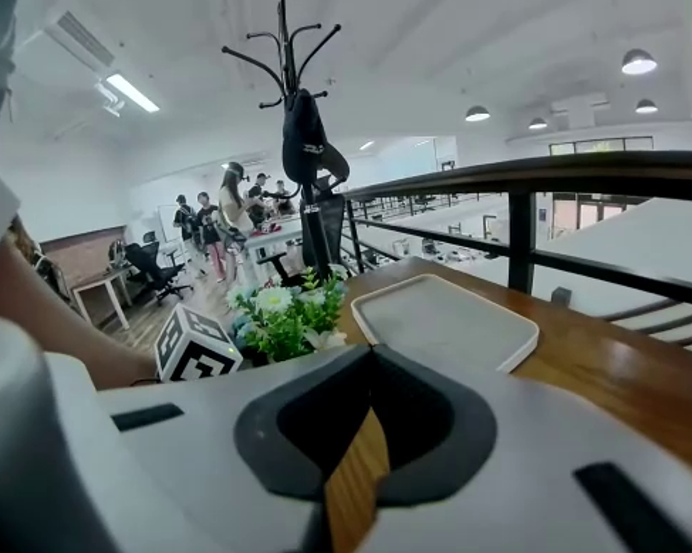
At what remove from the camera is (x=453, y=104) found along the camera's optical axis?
344.5 cm

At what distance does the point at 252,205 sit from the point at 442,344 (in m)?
2.558

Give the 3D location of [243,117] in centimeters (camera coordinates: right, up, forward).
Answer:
(-201.0, 287.6, 319.5)

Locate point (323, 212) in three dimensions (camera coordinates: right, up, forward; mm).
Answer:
(-168, 455, 1492)

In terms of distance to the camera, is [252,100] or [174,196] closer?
[252,100]

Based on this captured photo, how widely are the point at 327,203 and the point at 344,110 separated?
3197 mm

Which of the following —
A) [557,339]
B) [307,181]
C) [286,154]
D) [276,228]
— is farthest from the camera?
[276,228]

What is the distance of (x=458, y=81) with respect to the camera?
3.032 metres

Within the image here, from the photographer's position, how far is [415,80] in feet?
10.122

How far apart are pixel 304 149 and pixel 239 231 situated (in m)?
1.895

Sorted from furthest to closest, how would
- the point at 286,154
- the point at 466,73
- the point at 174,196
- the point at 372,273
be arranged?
the point at 174,196, the point at 466,73, the point at 372,273, the point at 286,154

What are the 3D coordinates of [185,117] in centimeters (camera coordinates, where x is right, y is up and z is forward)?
(-311.3, 279.2, 288.3)

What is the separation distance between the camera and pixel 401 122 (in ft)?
11.941

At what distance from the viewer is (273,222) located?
2.444m

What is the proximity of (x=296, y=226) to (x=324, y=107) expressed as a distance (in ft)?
8.835

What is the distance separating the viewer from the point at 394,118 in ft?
11.692

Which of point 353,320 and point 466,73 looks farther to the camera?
point 466,73

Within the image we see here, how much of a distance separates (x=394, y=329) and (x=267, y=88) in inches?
181.32

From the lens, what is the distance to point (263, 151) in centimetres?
370.9

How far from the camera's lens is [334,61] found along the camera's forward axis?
8.774ft

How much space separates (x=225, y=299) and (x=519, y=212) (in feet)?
10.464

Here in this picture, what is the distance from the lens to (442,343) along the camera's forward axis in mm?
323

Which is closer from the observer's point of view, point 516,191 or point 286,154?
point 516,191
